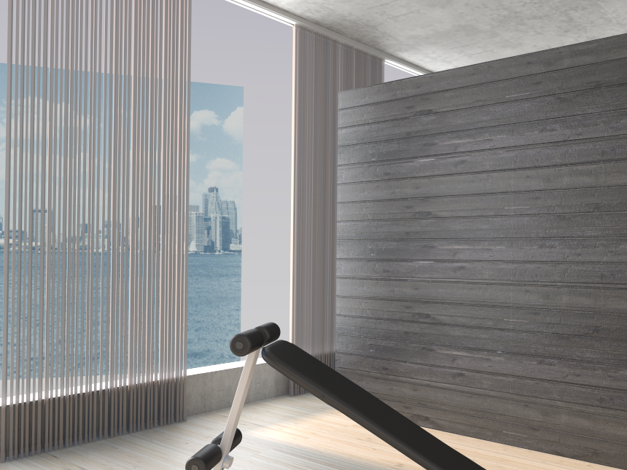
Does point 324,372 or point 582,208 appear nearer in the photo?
point 324,372

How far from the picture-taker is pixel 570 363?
3.29m

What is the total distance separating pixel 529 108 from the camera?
3483 millimetres

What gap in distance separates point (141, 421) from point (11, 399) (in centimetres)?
78

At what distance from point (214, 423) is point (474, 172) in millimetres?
2159

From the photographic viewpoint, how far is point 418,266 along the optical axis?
393 cm

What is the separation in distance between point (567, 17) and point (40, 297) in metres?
3.96

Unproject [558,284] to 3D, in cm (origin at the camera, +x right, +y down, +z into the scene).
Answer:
(128, 26, 334)

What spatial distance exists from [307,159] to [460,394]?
2091mm

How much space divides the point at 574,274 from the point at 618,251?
249 mm

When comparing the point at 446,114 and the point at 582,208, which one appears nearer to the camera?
the point at 582,208

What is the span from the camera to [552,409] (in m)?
3.34

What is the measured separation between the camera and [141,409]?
12.5 feet

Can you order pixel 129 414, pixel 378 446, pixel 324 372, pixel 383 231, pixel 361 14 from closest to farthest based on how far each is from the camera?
pixel 324 372 < pixel 378 446 < pixel 129 414 < pixel 383 231 < pixel 361 14

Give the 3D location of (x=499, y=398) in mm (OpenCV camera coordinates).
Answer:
(1034, 910, 3540)

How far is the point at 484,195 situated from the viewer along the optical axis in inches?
144

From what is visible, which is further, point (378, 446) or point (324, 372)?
point (378, 446)

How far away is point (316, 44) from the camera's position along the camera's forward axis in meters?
4.93

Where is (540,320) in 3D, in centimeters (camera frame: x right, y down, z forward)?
(121, 46, 340)

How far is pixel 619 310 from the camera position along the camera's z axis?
10.3ft

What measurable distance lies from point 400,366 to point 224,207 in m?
30.1

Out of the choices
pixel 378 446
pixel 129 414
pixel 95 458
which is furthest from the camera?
pixel 129 414

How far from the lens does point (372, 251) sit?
13.7 ft
